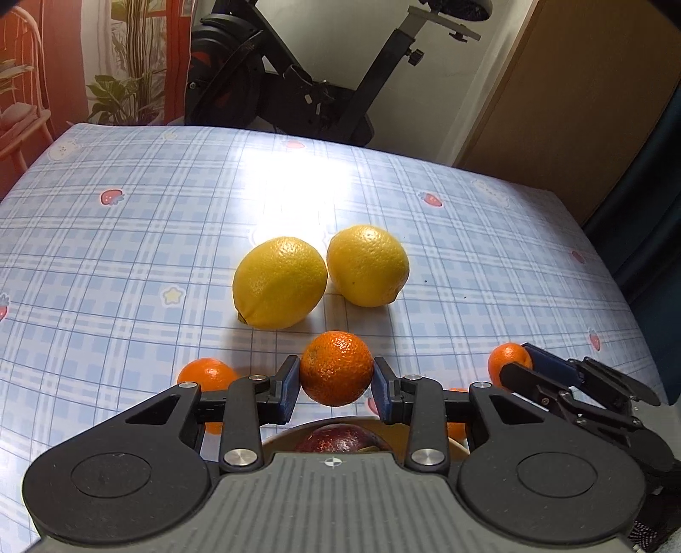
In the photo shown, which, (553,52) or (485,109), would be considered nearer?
(553,52)

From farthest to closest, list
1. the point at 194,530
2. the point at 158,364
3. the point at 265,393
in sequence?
the point at 158,364 > the point at 265,393 > the point at 194,530

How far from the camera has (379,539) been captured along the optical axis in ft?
0.127

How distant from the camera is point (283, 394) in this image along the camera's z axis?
0.099 meters

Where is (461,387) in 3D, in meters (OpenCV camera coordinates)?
(0.091, 0.079, 0.226)

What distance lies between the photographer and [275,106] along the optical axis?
3.087ft

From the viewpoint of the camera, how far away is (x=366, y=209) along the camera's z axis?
323 millimetres

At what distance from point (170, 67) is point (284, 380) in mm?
1054

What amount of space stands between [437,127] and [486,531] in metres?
1.294

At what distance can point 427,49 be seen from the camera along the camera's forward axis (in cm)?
87.9

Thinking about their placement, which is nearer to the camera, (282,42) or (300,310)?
(300,310)

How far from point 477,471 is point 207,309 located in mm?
202

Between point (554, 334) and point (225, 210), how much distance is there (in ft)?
1.167

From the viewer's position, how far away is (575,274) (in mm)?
369

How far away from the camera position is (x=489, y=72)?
60.9 cm

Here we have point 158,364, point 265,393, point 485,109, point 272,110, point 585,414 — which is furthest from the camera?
point 272,110

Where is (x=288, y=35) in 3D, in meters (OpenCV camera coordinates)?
(-0.209, -0.973, 0.960)

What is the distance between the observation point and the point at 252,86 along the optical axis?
88.3 centimetres

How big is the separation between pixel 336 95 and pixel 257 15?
389 mm

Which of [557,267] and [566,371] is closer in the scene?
[566,371]

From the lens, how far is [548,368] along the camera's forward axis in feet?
0.663

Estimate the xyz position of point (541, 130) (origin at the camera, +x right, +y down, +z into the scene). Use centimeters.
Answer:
(36.8, -28.3, 45.7)

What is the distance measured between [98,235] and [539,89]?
0.663m
